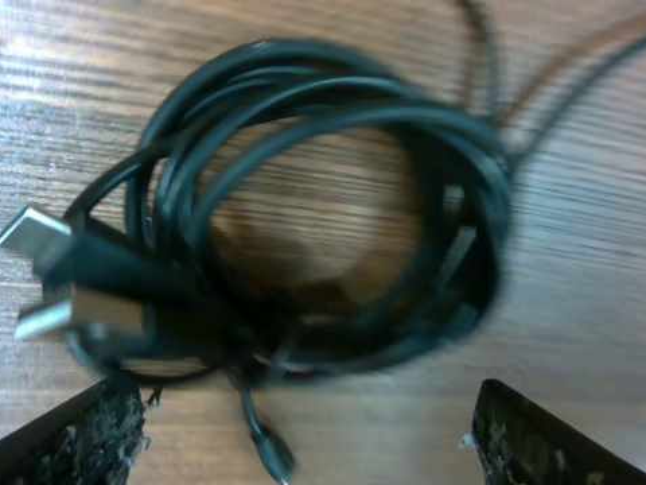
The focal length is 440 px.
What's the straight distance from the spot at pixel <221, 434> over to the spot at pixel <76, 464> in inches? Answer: 3.0 in
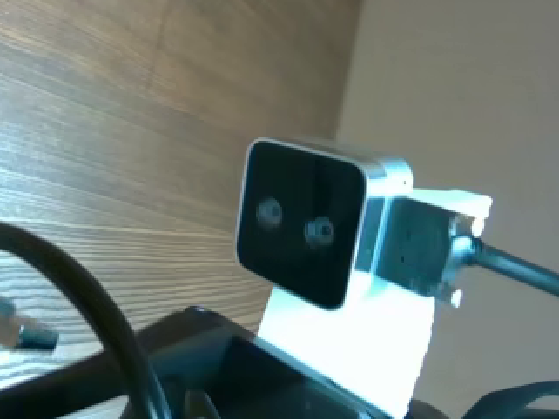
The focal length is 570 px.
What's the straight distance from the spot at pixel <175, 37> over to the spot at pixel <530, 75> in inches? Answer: 20.6 in
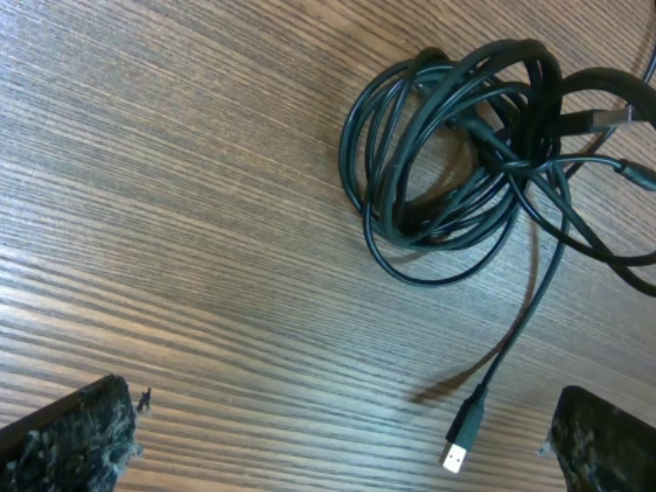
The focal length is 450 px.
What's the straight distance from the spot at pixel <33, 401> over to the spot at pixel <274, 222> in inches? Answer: 5.1 in
